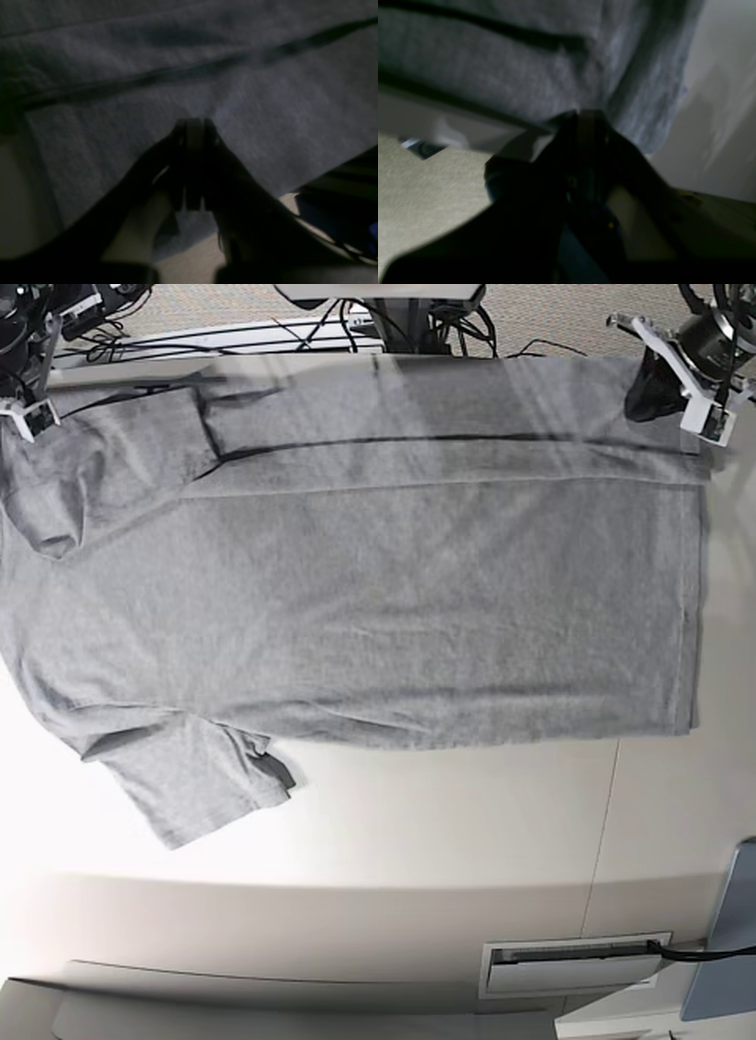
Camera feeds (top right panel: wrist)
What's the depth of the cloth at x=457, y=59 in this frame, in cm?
around 8.4 cm
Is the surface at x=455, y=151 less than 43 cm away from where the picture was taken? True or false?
false
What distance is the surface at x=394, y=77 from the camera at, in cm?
around 7.9 cm
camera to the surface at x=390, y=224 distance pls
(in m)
around 0.871 m
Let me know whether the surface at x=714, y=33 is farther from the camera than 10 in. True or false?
false
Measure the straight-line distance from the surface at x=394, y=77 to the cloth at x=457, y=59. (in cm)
around 2.0 cm
